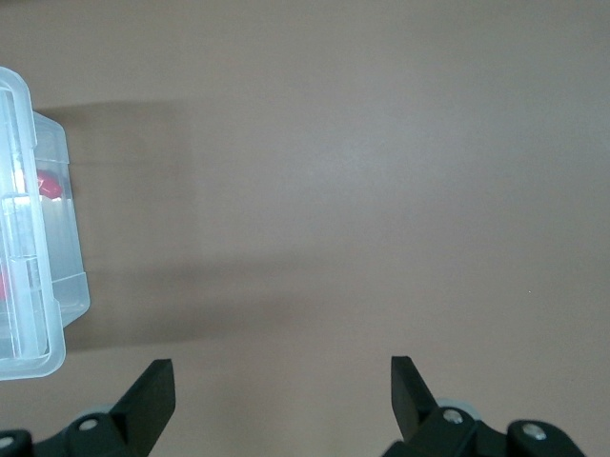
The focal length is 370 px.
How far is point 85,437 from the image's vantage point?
0.098 m

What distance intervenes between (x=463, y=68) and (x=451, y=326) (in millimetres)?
446

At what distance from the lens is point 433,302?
0.652 meters

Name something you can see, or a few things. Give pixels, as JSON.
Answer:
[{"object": "clear box", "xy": [71, 286]}]

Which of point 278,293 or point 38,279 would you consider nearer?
point 38,279

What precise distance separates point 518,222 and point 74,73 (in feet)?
2.631

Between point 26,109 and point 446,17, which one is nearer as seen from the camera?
point 26,109

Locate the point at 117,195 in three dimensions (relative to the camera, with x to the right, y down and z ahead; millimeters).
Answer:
(-330, -60, 638)

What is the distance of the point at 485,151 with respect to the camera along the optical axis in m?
0.626

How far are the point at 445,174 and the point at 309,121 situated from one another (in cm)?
25.0

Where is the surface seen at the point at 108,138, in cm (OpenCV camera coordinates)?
(-34.2, -15.7, 62.8)

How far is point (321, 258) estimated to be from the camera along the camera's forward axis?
0.646 meters

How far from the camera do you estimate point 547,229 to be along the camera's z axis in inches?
25.13

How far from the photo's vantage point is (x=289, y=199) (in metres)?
0.637

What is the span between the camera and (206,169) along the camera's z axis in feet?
2.076

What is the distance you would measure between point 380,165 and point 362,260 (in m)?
0.167

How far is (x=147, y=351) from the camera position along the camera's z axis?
0.664 m

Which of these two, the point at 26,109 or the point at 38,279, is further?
the point at 38,279
